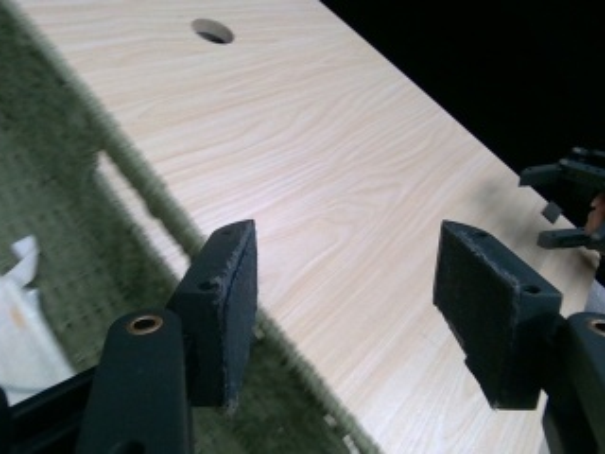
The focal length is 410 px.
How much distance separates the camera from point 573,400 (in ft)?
0.21

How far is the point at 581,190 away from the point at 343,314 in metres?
0.32

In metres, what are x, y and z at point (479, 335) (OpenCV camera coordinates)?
(0.036, 0.022, 0.081)

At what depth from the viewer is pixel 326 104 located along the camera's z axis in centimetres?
48.5

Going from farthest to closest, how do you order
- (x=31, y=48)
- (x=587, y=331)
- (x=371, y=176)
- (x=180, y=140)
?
1. (x=371, y=176)
2. (x=180, y=140)
3. (x=31, y=48)
4. (x=587, y=331)

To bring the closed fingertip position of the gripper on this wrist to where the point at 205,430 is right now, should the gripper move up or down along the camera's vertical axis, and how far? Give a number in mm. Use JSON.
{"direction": "down", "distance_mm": 107}

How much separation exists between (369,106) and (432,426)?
37.4 cm

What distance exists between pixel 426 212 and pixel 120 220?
31.7 centimetres

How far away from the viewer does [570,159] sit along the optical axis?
453 mm

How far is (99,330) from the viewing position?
0.788ft

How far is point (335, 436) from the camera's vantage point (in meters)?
0.15

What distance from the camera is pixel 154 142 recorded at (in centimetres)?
34.4

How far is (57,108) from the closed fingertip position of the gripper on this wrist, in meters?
0.18

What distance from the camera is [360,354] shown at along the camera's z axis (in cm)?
30.2

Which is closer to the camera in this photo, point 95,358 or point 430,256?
point 95,358

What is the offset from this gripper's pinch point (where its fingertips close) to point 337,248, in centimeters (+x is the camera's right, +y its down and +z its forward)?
(1.8, 1.1, 24.2)

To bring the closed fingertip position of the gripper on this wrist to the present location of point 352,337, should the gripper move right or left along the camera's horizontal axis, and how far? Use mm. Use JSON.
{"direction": "right", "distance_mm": 26}

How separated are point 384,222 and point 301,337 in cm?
15.9

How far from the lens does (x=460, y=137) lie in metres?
0.56

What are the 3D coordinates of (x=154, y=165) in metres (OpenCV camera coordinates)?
(-0.118, -0.049, 0.330)

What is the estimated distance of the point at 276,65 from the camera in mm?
490

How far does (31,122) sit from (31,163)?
0.04 meters

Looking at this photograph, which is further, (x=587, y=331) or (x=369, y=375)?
(x=369, y=375)

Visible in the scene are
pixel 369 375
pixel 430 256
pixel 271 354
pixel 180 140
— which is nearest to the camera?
pixel 271 354

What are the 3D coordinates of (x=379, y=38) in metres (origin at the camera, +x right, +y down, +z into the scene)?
(0.133, -0.326, 0.706)

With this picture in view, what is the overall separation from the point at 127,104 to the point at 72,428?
348mm

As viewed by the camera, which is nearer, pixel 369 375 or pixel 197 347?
pixel 197 347
